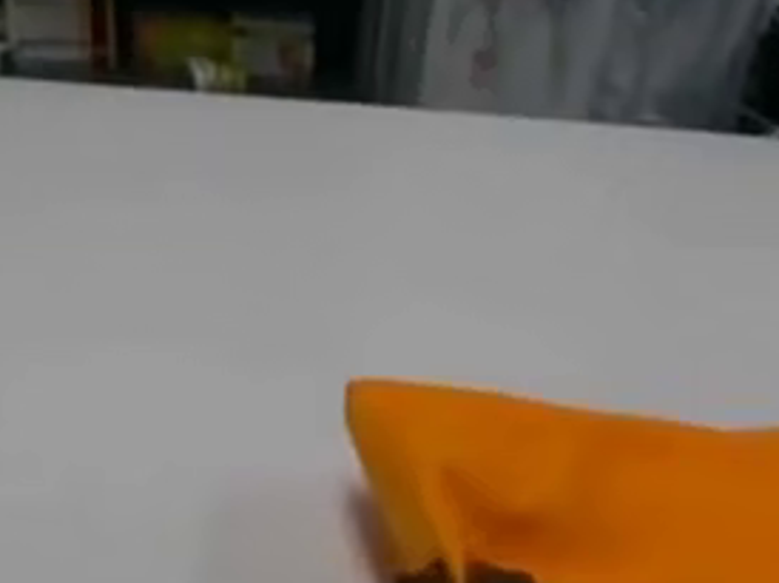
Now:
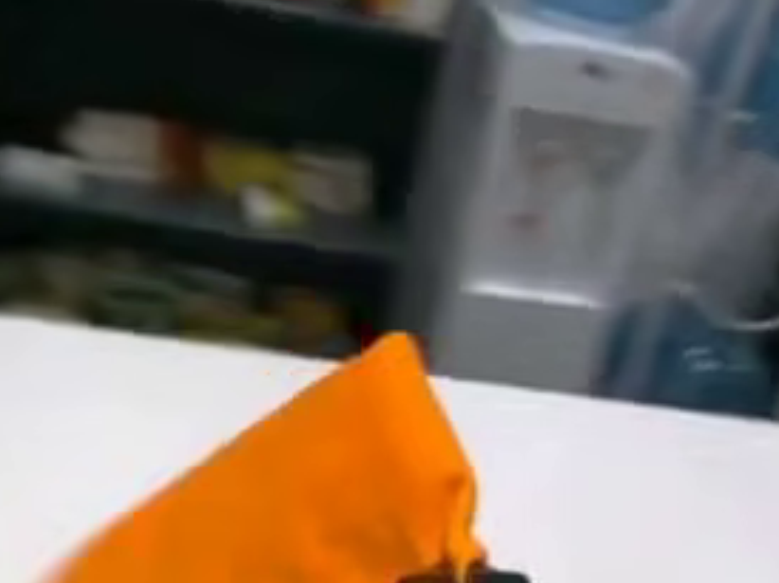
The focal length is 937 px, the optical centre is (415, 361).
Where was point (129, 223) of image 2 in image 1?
hidden
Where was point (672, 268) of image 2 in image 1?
[637, 107]
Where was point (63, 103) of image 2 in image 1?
out of view
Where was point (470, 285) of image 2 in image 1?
hidden
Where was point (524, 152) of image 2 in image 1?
out of view
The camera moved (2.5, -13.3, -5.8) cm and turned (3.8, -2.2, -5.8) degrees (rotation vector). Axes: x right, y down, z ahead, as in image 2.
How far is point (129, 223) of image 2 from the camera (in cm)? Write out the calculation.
In image 1: hidden, so can't triangulate
Depth ≈ 157.3 cm
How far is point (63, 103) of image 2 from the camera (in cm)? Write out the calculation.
In image 1: out of view, so can't triangulate
Depth ≈ 173.7 cm
